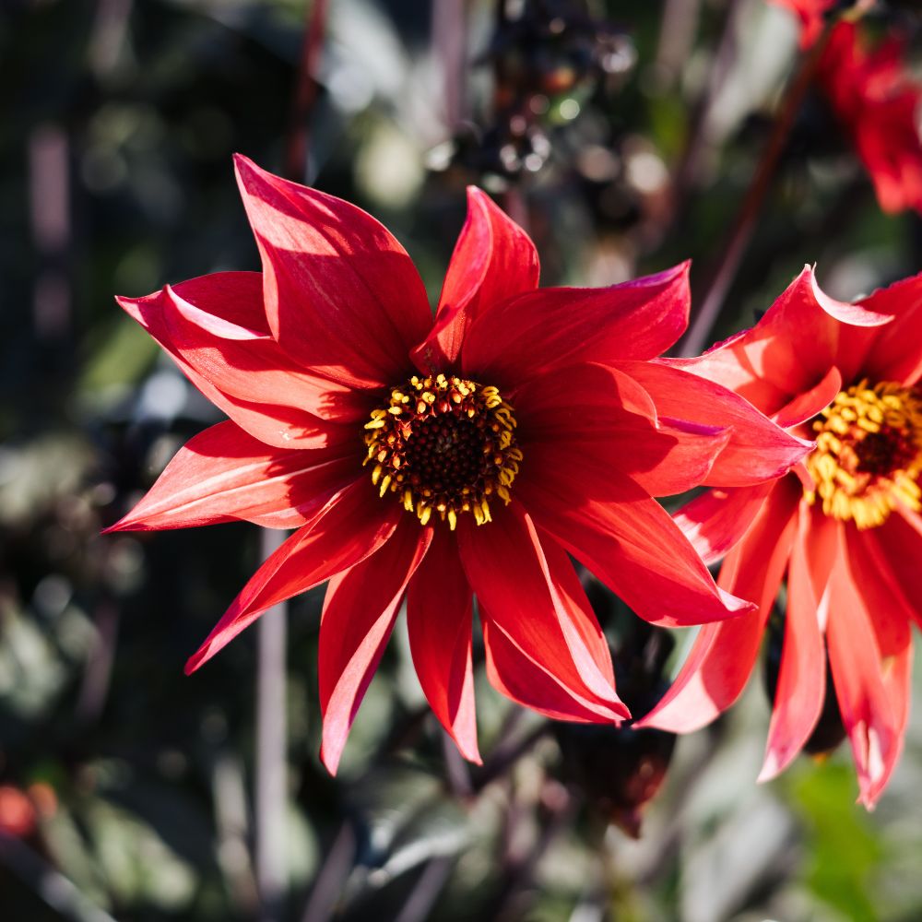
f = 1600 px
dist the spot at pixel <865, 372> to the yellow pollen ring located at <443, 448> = 7.0 cm
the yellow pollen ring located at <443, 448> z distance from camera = 25.4 cm
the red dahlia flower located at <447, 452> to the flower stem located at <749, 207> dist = 6.9 cm
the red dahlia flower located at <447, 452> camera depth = 25.4 cm
